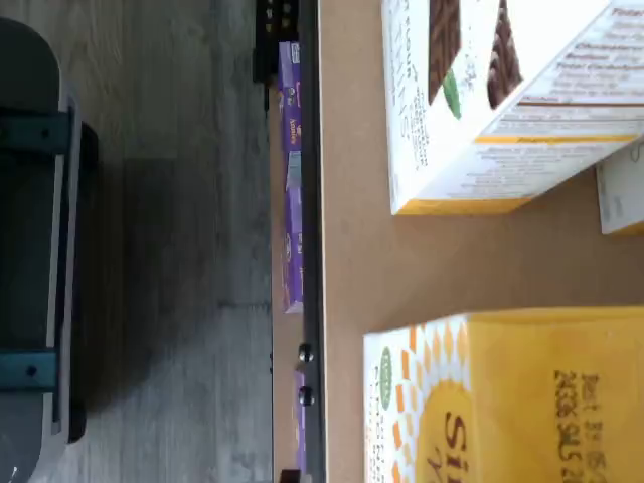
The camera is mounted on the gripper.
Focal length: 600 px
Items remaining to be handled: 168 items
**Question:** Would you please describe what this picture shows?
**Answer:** The picture shows a downward view of brown shelf surfaces with a black edge, holding white and yellow printed cartons and purple packages, beside a grey wood-look floor with a dark wheeled object at the left.

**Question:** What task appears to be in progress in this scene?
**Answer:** The camera appears to be positioned over shelves of packaged goods, possibly to pick or place a box.

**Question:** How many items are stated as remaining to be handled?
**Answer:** There are 168 items remaining to be handled.

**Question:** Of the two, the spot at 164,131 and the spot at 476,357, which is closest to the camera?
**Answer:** Pretty sure it's the spot at 476,357.

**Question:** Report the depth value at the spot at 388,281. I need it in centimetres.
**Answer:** The spot at 388,281 sits about 25.4 cm away.

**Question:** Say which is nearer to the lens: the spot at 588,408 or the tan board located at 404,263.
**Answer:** Closer: the spot at 588,408

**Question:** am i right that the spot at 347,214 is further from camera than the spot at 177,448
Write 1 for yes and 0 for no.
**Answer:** 0

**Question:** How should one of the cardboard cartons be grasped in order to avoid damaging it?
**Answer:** Grip opposite sides gently, without crushing.

